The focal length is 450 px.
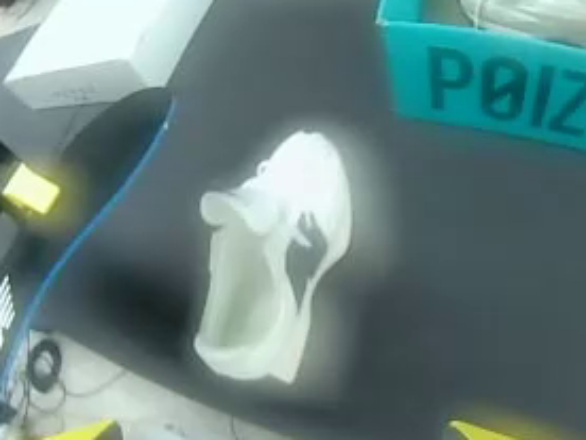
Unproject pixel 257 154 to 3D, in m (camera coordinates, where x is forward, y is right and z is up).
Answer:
(0.591, -0.046, 0.088)

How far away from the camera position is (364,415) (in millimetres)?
416

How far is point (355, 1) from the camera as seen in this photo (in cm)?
67.3

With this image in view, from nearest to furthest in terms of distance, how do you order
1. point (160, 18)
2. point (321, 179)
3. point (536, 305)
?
1. point (536, 305)
2. point (321, 179)
3. point (160, 18)

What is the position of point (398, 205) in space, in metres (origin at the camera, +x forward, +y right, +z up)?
(0.501, 0.119, 0.018)

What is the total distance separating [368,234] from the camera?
0.497m

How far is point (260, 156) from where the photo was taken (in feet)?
1.929

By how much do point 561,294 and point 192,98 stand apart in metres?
0.579

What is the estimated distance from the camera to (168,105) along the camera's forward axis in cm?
32.1

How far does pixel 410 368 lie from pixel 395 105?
1.023ft

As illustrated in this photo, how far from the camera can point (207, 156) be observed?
61.6cm

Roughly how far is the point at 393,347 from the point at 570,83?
1.092 feet

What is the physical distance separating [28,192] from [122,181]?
0.244ft

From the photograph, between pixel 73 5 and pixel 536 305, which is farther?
pixel 73 5

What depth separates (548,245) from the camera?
0.429 m

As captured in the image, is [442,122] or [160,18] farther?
[160,18]

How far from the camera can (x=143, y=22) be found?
658mm

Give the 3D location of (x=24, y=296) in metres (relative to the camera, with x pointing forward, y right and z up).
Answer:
(0.247, -0.172, -0.045)

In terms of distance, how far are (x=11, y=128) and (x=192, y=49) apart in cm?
47.1

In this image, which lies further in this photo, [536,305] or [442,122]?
[442,122]

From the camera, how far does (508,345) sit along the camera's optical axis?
40.0 cm

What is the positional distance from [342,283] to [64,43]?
681 mm

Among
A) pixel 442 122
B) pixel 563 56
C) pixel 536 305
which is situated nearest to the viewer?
pixel 563 56
